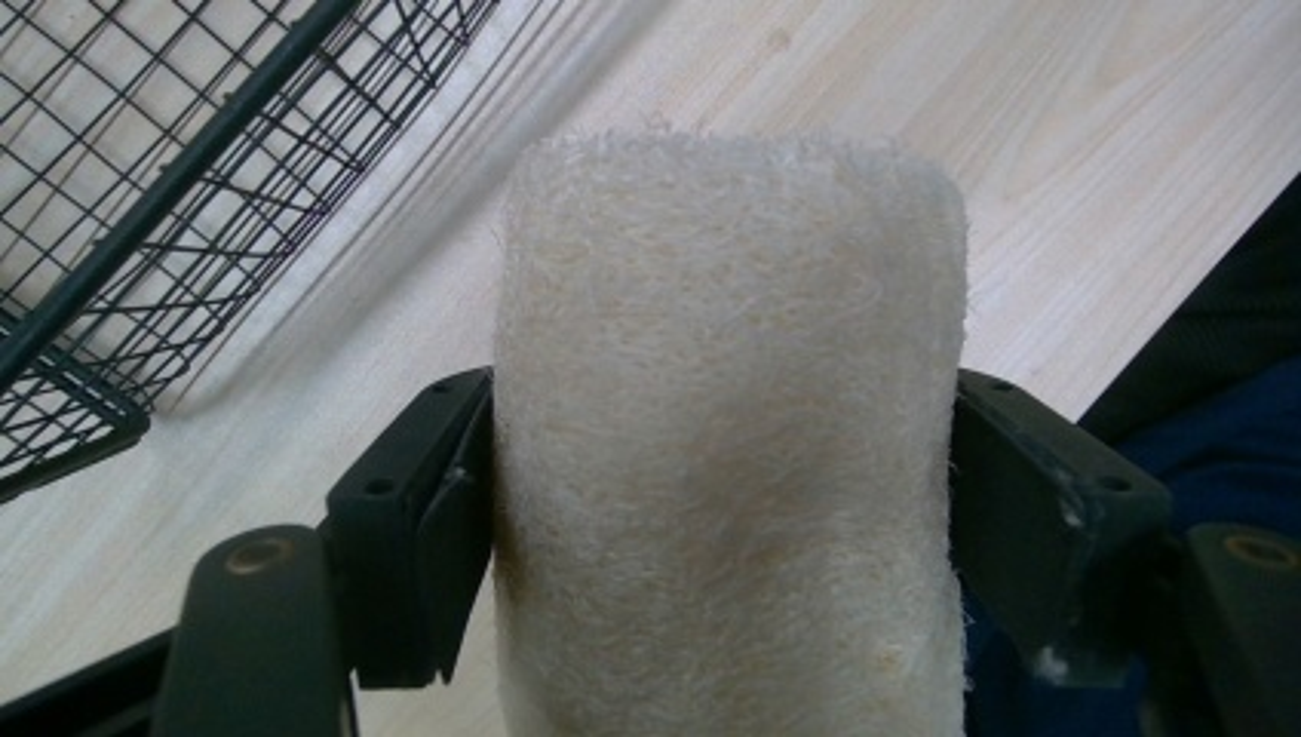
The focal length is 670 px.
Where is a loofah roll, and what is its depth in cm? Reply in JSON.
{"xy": [734, 290], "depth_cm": 6.8}
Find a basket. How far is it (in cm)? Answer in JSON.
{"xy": [145, 72], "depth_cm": 15.5}
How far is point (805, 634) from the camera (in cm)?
7.2
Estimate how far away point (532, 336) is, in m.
0.074
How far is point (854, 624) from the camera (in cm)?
7.3
